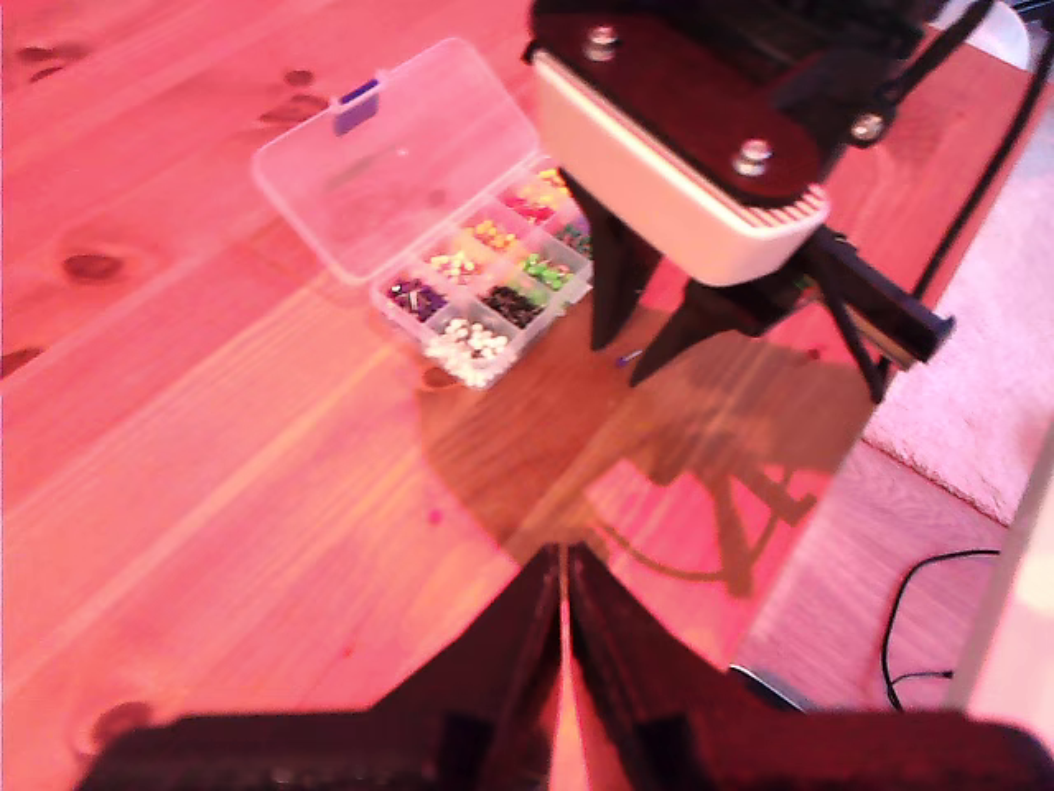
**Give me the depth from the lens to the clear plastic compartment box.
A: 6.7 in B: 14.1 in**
B

